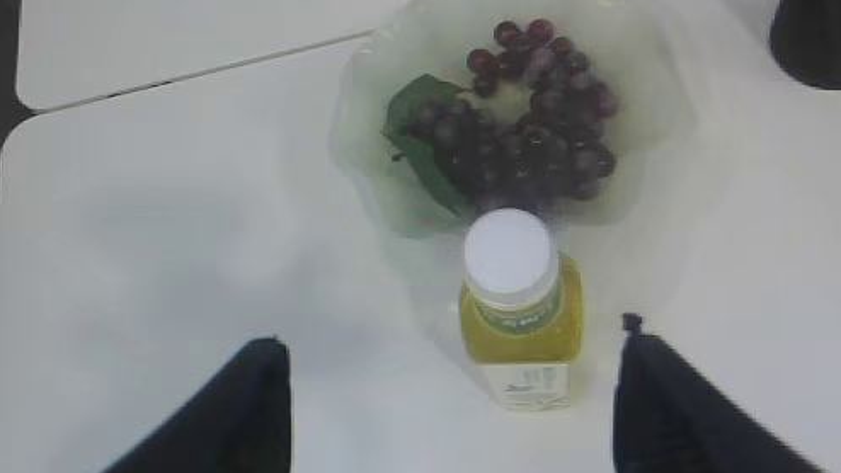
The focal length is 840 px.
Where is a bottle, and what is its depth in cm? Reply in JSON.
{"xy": [523, 322], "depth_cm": 37.1}
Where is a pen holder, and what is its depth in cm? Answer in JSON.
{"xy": [836, 33], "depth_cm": 52.0}
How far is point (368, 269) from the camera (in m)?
0.575
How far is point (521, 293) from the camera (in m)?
0.341
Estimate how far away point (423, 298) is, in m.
0.558
